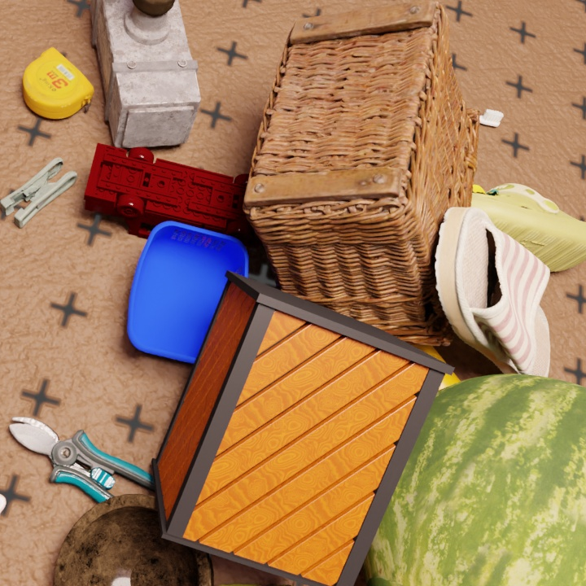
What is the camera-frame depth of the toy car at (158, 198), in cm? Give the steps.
Edges: (85, 190), (253, 236)
Physical size parallel to the image plane: about 16.2 cm
Size in pixels = sqrt((253 - 85)^2 + (236 - 190)^2) = 174 px
Focal length: about 750 px
Distance from the camera = focal length * physical size / size in pixels = 750 * 16.2 / 174 = 69.8 cm
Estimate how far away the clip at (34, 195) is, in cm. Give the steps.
Edges: (3, 212), (63, 162)
Physical size parallel to the image plane: about 7.3 cm
Size in pixels = sqrt((63 - 3)^2 + (212 - 162)^2) = 78 px
Distance from the camera = focal length * physical size / size in pixels = 750 * 7.3 / 78 = 70.2 cm
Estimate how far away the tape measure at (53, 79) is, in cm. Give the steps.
Edges: (29, 64), (77, 112)
Physical size parallel to the image plane: about 6.6 cm
Size in pixels = sqrt((77 - 29)^2 + (112 - 64)^2) = 68 px
Distance from the camera = focal length * physical size / size in pixels = 750 * 6.6 / 68 = 72.8 cm
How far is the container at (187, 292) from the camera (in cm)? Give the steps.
Edges: (203, 228), (166, 358)
Physical size parallel to the image plane: about 11.8 cm
Size in pixels = sqrt((203 - 166)^2 + (358 - 228)^2) = 135 px
Distance from the camera = focal length * physical size / size in pixels = 750 * 11.8 / 135 = 65.6 cm
